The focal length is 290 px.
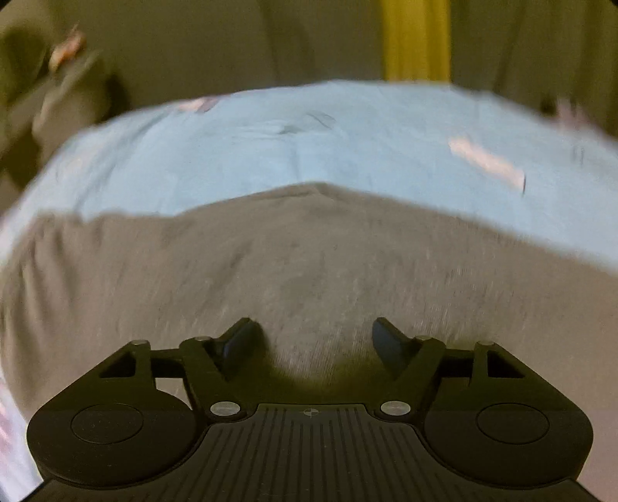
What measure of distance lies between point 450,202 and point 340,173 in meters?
0.09

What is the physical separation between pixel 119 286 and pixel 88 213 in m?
0.15

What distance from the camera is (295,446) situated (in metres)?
0.05

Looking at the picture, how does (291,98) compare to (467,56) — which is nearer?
(291,98)

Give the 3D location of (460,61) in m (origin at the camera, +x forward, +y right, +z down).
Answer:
(0.774, 0.524, -0.708)

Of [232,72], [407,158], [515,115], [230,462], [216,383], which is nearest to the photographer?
[230,462]

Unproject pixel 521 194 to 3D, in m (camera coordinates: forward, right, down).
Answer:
(0.213, 0.189, -0.058)

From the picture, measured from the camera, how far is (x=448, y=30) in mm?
647

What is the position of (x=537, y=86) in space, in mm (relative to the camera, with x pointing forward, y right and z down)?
(713, 848, -655)

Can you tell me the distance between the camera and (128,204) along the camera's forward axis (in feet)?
0.82

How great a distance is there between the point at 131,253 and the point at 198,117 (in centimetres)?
24.3

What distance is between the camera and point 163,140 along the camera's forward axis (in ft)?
1.04

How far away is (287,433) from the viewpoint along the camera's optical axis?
0.05 m

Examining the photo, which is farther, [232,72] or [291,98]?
[232,72]

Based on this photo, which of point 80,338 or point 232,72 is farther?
point 232,72

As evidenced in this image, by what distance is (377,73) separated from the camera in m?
0.88

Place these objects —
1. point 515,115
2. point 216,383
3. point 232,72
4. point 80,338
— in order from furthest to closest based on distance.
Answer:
point 232,72, point 515,115, point 80,338, point 216,383

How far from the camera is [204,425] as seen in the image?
2.20 inches

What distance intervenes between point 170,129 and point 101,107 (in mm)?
1104

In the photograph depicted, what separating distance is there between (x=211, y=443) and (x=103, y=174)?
1.245ft

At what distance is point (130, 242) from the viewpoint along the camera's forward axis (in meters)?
0.20

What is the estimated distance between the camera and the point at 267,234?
0.19m

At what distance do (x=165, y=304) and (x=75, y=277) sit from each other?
0.359 ft
